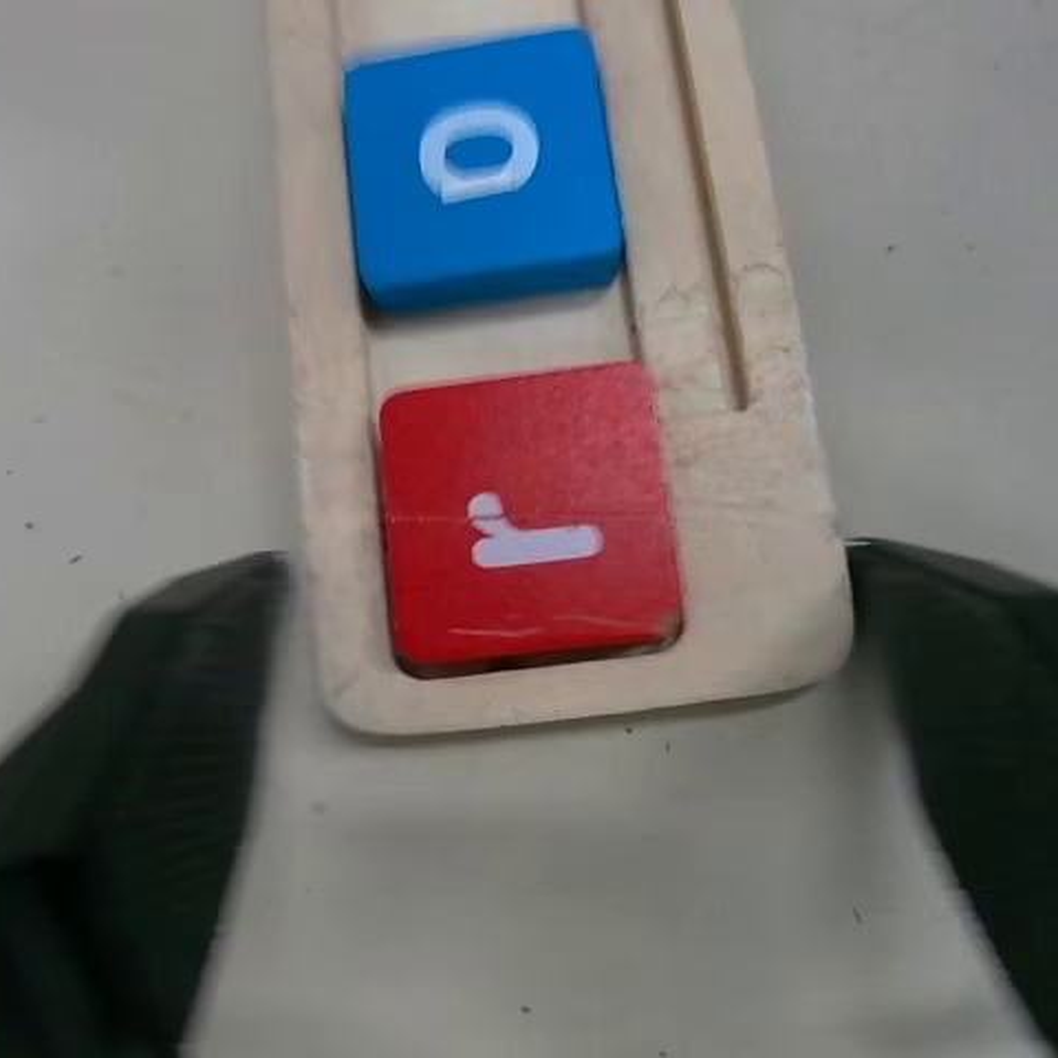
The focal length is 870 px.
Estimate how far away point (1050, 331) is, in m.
0.101
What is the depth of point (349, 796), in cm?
10.0
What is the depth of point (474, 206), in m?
0.098
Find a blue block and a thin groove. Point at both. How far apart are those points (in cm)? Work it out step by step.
Blue block: at (483, 186), depth ≈ 9.8 cm
Thin groove: at (724, 276), depth ≈ 10.0 cm
Gap across the image ≈ 2.9 cm
Depth gap = 10.0 − 9.8 = 0.2 cm
Total distance = √(gap across the image² + depth gap²) = √(2.9² + 0.2²) = 2.9 cm
